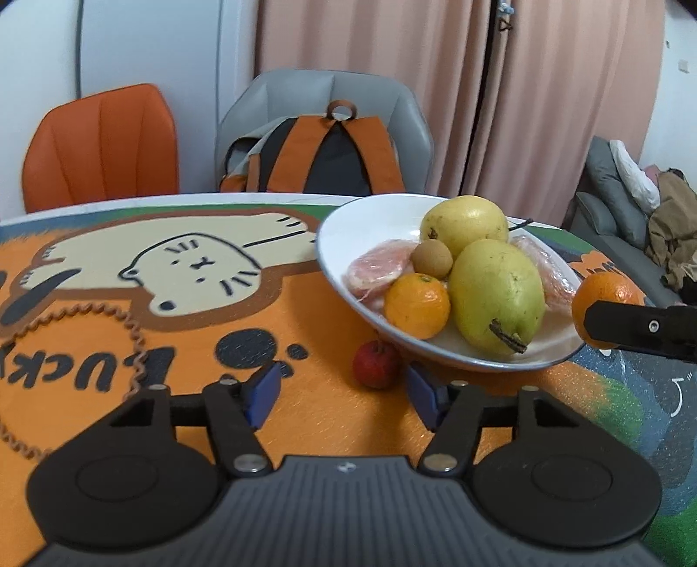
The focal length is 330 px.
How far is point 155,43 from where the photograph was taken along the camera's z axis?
23.18 inches

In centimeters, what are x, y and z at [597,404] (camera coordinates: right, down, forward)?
(17.2, 7.8, 16.1)

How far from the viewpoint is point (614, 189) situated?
4.385 feet

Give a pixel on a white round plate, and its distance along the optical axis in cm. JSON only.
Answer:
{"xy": [349, 227], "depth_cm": 23.8}

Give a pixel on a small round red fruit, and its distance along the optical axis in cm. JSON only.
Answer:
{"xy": [376, 364], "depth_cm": 15.9}

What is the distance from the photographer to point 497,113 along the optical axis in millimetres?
1225

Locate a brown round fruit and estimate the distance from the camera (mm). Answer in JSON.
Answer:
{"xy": [432, 260], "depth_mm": 192}

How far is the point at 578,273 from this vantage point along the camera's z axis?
302mm

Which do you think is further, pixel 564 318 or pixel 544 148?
pixel 544 148

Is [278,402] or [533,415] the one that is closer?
[533,415]

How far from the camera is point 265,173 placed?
544 mm

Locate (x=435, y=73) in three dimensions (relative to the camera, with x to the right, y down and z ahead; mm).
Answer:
(394, -942, 1142)

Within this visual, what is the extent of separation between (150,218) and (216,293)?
16.3cm

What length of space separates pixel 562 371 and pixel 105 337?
308 mm

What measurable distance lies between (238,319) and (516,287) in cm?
16.4

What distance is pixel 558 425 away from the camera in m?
0.071

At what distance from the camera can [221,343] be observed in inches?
7.08

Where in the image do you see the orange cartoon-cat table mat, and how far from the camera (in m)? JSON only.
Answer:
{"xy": [174, 332], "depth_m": 0.181}

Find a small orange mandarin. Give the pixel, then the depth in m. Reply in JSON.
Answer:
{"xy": [417, 305], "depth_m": 0.169}

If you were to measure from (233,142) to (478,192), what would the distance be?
1267 mm

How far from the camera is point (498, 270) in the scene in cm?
15.8

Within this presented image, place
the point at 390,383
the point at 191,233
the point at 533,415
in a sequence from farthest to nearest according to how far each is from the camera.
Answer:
1. the point at 191,233
2. the point at 390,383
3. the point at 533,415
